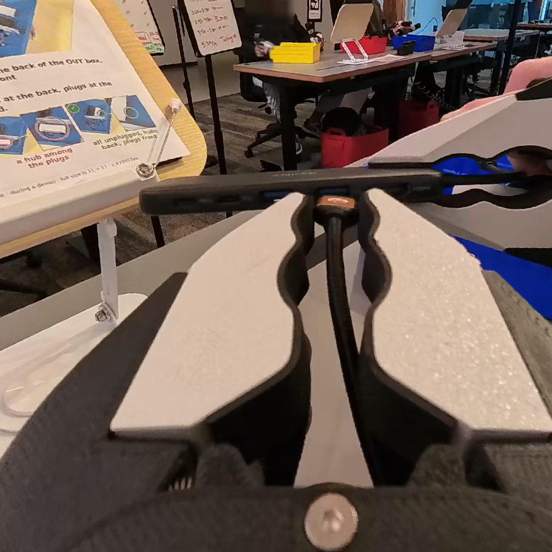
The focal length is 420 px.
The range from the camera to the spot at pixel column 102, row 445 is 0.07 m.
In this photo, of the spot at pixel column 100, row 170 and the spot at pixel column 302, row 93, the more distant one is the spot at pixel column 302, row 93.
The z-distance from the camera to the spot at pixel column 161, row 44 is 1.38 m.
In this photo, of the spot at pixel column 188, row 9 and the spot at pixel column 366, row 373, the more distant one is the spot at pixel column 188, row 9.
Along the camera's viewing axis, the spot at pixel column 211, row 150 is 3.50 m out.
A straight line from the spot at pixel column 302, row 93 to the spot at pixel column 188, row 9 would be 1.27 m long.
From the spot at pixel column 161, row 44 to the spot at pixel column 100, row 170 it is 1.30 m.
